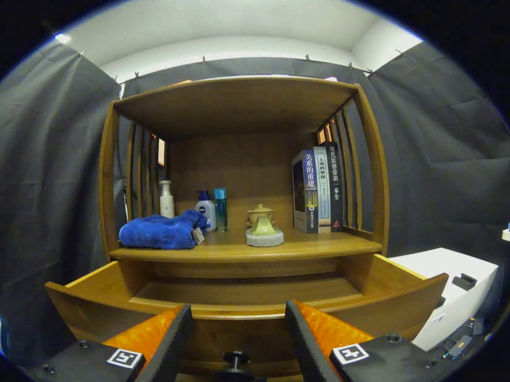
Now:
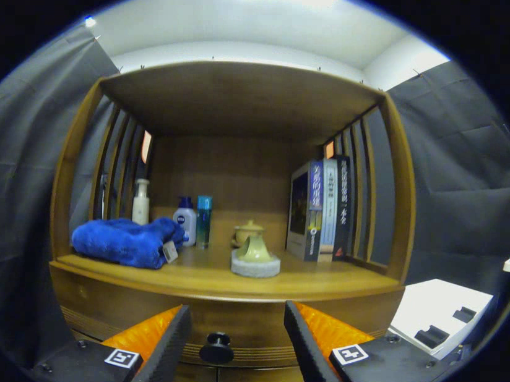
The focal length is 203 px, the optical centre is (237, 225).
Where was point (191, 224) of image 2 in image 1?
[211, 212]
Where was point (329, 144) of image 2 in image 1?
[321, 131]
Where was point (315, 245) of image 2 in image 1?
[314, 219]
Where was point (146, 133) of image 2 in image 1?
[160, 140]
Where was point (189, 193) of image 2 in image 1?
[206, 187]
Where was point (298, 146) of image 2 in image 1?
[296, 134]
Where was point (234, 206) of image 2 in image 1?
[246, 194]
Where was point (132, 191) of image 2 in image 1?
[157, 192]
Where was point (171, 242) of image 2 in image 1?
[198, 228]
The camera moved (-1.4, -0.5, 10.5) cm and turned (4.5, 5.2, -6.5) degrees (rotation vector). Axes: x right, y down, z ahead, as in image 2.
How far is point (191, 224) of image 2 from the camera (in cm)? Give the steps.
Same point in image 1: (211, 212)
Lens distortion: small
Without the rotation = (211, 212) rotated by (-4.5, -5.2, 6.5) degrees = (193, 224)
Shift in x = 193 − 191 = 2 px, too small to triangulate
Depth by eye ≈ 51.7 cm
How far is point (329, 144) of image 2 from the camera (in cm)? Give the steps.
Same point in image 1: (321, 131)
Lens distortion: too large to triangulate
Depth by eye ≈ 53.4 cm
